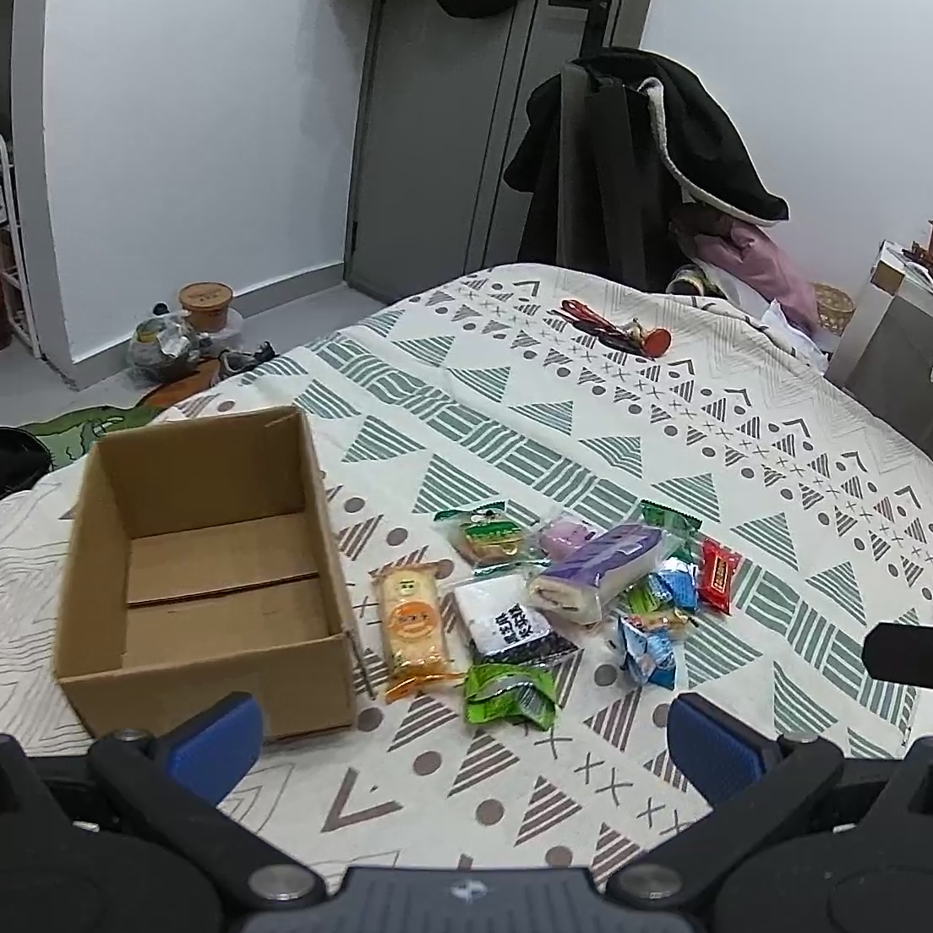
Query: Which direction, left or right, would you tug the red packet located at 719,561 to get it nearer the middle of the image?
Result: left
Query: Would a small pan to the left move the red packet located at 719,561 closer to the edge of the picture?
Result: yes
